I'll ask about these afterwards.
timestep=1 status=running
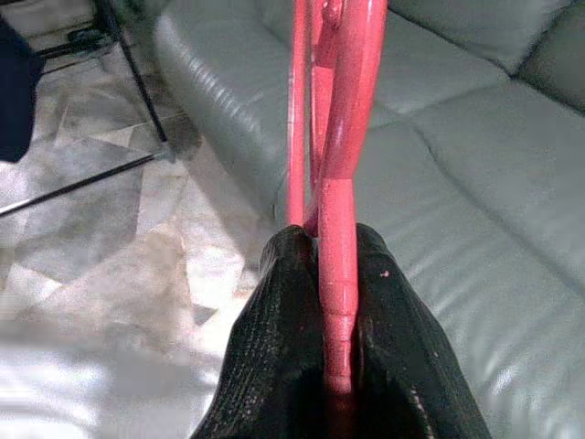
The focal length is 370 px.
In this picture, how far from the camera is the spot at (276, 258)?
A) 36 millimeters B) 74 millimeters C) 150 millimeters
B)
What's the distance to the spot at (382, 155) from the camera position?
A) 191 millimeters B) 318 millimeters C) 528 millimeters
C)
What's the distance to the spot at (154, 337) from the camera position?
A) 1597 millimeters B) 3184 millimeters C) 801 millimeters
C)
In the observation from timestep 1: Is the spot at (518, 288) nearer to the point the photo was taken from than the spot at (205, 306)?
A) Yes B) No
A)
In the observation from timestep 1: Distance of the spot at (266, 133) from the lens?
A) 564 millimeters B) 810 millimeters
A)
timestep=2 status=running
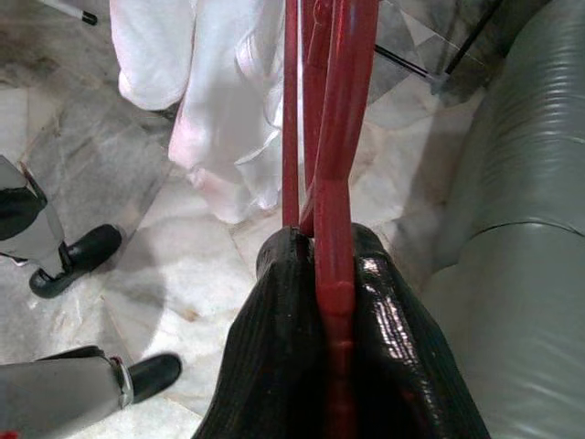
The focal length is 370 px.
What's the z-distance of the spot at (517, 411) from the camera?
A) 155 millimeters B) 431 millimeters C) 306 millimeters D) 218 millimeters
B)
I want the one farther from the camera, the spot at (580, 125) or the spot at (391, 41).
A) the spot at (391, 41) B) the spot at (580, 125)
A)
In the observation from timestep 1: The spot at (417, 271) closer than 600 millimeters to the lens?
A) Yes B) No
A)
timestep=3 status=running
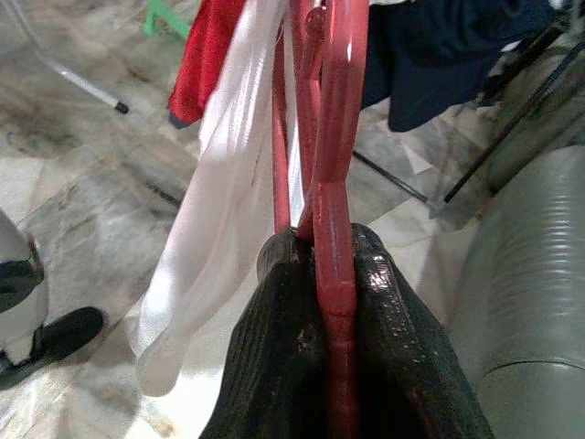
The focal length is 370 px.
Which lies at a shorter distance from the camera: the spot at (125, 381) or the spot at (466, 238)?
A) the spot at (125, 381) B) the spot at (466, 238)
A)
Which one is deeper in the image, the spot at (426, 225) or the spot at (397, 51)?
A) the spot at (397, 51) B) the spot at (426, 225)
B)
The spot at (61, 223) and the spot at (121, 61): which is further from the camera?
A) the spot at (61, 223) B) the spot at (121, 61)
B)
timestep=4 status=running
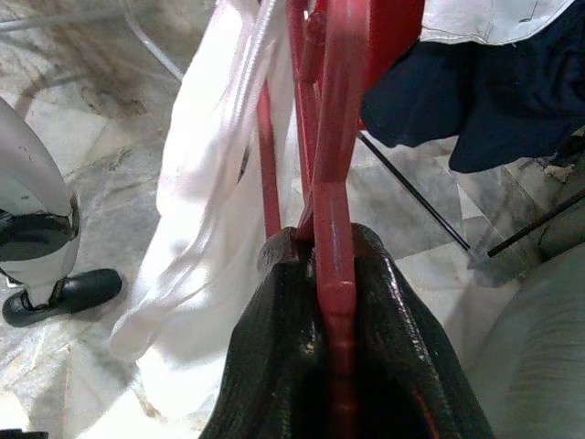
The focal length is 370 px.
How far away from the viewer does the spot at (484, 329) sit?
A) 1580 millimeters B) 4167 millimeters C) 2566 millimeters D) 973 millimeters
D)
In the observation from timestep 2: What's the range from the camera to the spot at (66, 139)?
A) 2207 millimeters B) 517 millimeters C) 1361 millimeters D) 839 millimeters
D)
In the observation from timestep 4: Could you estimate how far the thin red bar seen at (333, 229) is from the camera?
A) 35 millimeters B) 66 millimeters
B)
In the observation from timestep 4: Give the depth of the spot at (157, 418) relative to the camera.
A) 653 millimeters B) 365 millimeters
A)
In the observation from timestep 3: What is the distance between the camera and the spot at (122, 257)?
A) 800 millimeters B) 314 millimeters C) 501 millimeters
A)
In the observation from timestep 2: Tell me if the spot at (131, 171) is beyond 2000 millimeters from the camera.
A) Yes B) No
B)
